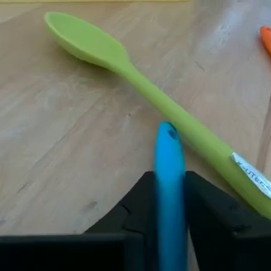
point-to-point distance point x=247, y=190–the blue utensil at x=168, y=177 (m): 0.036
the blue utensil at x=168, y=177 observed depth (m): 0.097
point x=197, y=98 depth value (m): 0.159
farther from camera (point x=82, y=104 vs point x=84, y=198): point x=82, y=104
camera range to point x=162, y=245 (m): 0.082
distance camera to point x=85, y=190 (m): 0.109
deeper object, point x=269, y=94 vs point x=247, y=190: point x=269, y=94
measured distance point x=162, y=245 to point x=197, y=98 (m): 0.103
